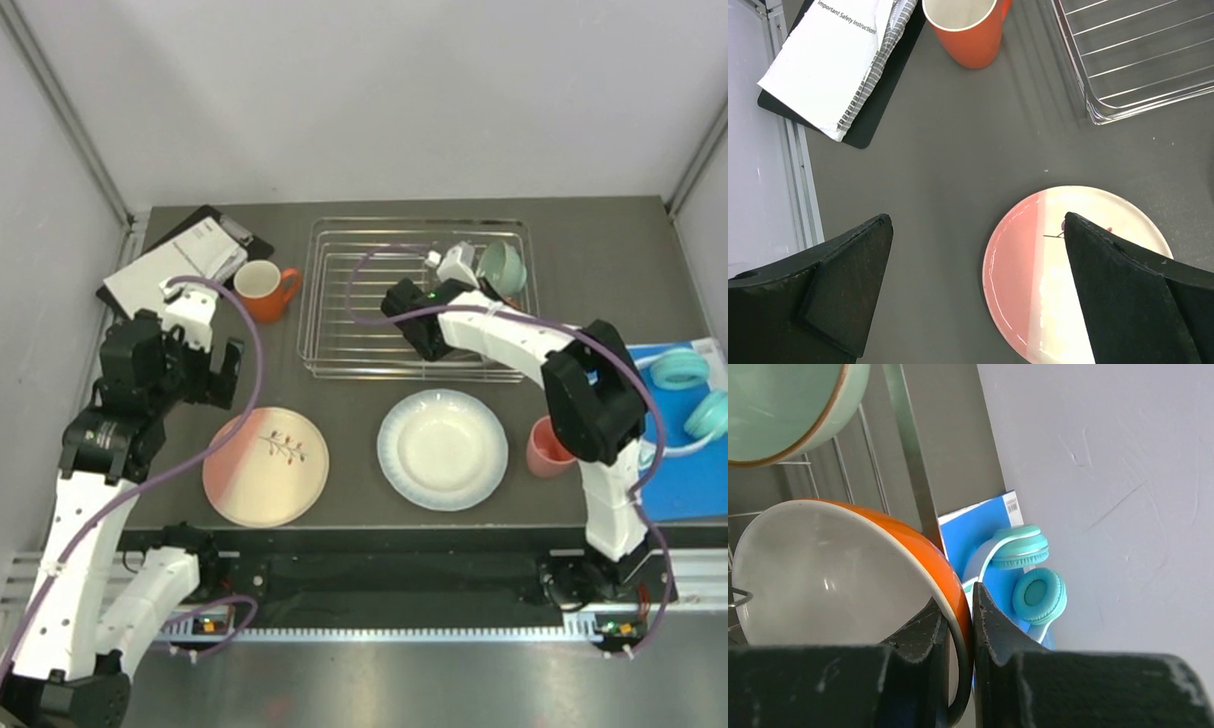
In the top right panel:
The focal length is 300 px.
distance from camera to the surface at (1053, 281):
13.4 inches
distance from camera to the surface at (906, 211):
15.5 inches
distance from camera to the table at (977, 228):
14.6 inches
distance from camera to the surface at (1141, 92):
14.1 inches
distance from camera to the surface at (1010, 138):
15.0 inches
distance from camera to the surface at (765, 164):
18.0 inches
